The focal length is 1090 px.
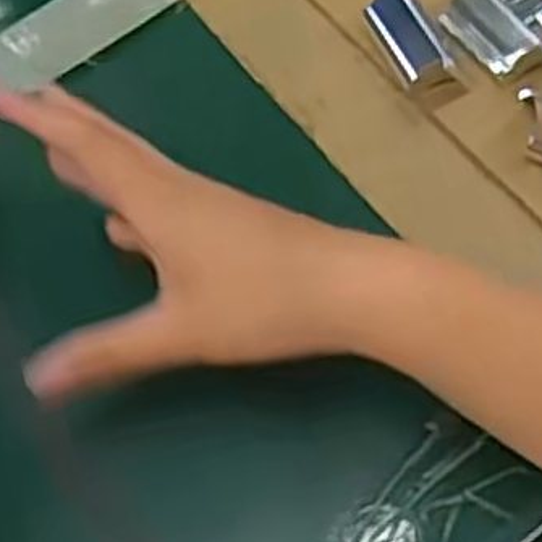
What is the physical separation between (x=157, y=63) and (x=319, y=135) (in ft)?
0.294

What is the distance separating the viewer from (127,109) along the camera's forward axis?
0.522m

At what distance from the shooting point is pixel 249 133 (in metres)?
0.508

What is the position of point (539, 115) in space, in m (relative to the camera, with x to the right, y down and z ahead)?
(0.119, -0.069, 0.478)

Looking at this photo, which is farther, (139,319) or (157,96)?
(157,96)

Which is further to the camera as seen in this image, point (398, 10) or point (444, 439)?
point (398, 10)

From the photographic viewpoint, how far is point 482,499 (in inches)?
16.78

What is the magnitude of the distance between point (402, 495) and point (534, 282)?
10.8 centimetres

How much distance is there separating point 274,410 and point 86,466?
0.252ft

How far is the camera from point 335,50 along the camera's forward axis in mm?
514

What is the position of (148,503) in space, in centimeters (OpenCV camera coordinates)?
(-4.8, 9.0, 43.1)

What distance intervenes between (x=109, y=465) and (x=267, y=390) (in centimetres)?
6.9

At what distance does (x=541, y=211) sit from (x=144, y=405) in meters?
0.190

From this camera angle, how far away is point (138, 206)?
0.392 metres

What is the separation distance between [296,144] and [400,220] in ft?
0.200

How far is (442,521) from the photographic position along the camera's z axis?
0.428 meters

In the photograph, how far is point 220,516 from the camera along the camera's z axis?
1.415ft

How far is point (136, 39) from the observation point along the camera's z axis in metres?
0.533

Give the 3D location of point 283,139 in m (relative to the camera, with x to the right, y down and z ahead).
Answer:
(0.006, -0.061, 0.503)

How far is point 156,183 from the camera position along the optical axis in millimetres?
392

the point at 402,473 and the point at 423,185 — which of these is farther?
the point at 423,185
